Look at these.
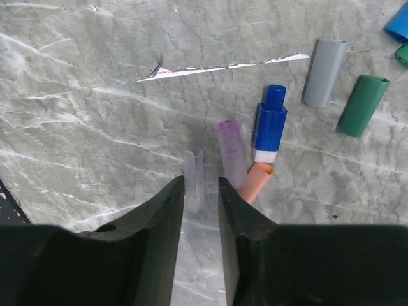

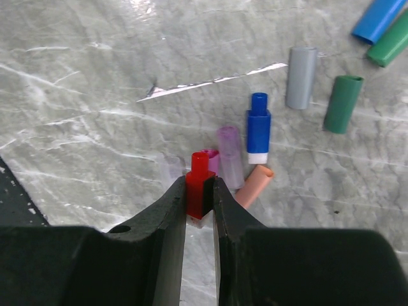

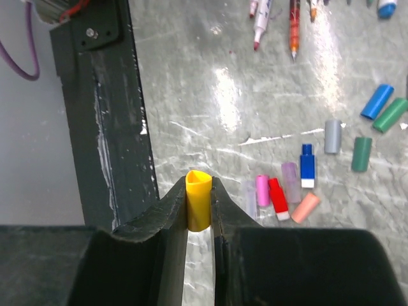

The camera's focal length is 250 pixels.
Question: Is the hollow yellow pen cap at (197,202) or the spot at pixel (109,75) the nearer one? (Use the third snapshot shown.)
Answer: the hollow yellow pen cap at (197,202)

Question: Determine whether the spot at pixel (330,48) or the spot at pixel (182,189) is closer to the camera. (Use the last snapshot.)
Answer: the spot at pixel (182,189)

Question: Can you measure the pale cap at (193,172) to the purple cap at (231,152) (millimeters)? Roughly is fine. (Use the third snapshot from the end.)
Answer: around 31 millimeters

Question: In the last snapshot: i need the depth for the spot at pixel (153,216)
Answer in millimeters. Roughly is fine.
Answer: around 88 millimeters

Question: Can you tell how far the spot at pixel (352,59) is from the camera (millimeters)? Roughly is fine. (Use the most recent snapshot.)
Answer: around 228 millimeters

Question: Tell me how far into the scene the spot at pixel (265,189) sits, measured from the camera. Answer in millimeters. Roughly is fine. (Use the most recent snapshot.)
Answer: around 250 millimeters

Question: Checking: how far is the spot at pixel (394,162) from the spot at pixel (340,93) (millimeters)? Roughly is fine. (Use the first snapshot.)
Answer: around 61 millimeters

